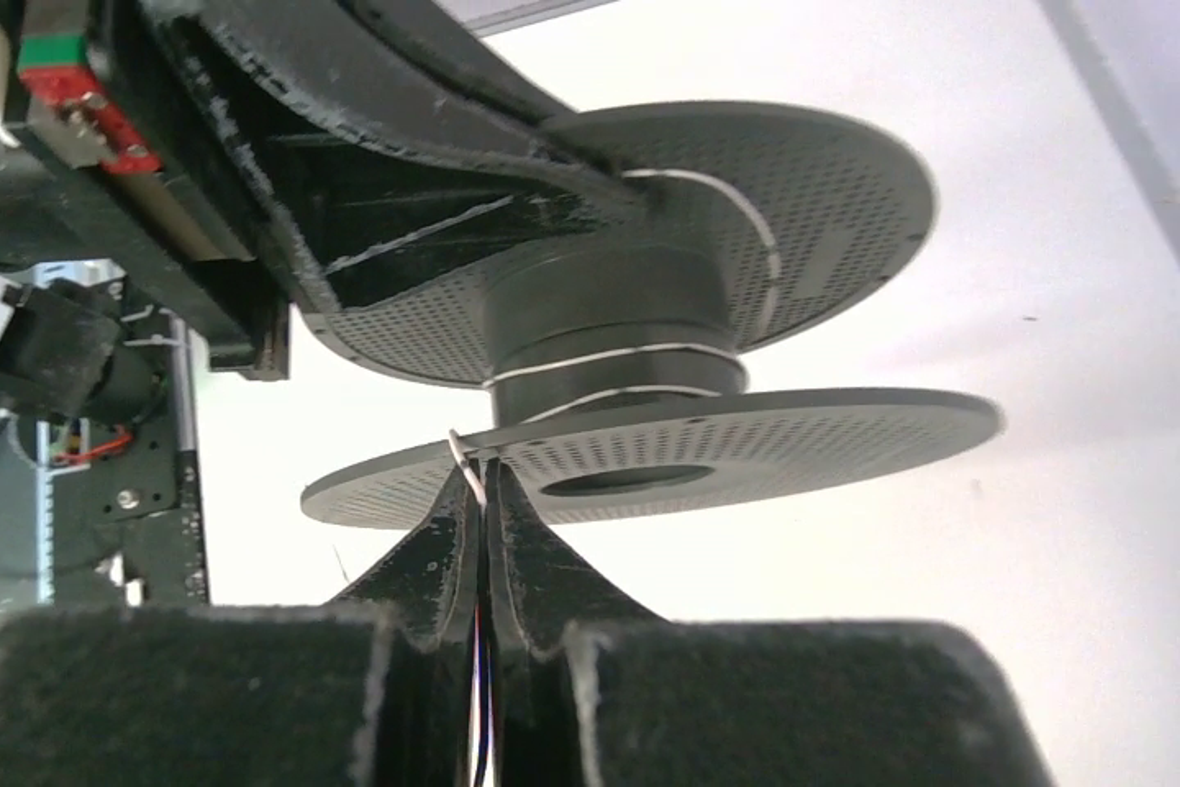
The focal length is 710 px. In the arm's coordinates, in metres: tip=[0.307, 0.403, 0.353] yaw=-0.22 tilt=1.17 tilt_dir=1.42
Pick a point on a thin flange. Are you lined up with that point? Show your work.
Thin flange: pixel (757, 446)
Where the gripper would land, going straight down: (567, 555)
Error right in the picture ≈ 0.063 m
Error up in the picture ≈ 0.010 m
Picture right, in the arm's axes = (cos(yaw), sin(yaw)) = (cos(-0.22), sin(-0.22)) = (0.976, -0.218)
Picture up, in the arm's axes = (-sin(yaw), cos(yaw)) = (0.218, 0.976)
Move = error right × picture right + error up × picture up = 0.063 × (0.976, -0.218) + 0.010 × (0.218, 0.976) = (0.064, -0.004) m
Target = tip + move = (0.307, 0.403) + (0.064, -0.004) = (0.371, 0.399) m
Length of the move = √(0.064² + (-0.004)²) = 0.064 m
Lined up (within 0.02 m)? 0.064 ≥ 0.02, so no
